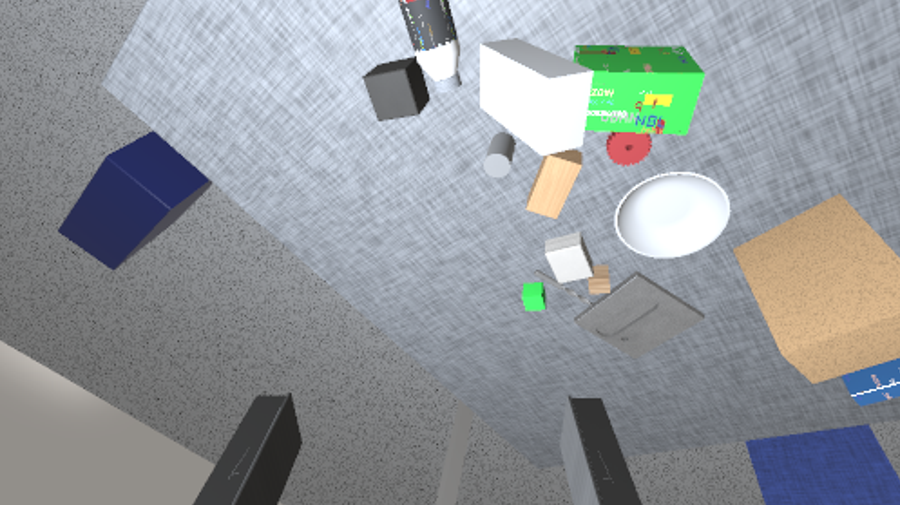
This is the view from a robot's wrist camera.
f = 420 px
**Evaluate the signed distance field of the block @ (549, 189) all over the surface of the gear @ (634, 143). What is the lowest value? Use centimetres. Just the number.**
3

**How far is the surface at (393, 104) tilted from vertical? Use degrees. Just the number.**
90

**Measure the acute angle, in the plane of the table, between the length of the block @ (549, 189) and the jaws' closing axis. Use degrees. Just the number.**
77

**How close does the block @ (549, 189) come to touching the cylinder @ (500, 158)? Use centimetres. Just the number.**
4

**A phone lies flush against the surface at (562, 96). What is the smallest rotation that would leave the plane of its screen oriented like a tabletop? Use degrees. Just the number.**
34

